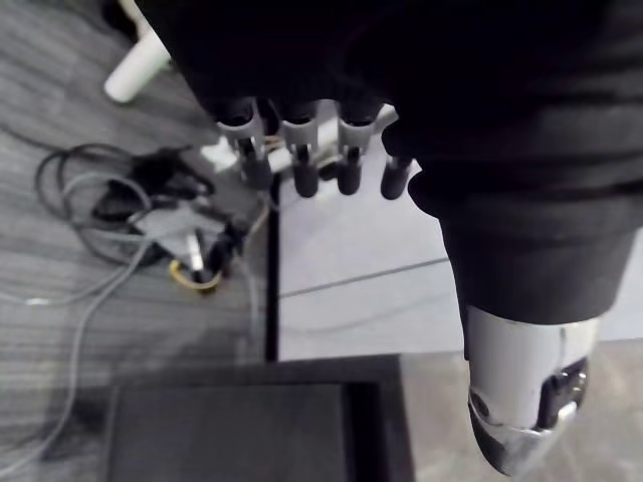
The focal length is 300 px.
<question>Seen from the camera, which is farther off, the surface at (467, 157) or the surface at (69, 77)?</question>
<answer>The surface at (69, 77).</answer>
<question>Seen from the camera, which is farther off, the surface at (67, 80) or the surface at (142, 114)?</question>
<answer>The surface at (142, 114).</answer>
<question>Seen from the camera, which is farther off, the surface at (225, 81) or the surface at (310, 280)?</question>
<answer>The surface at (310, 280).</answer>
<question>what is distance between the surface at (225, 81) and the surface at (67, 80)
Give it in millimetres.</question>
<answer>871 millimetres.</answer>
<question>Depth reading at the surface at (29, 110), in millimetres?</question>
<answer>579 millimetres.</answer>
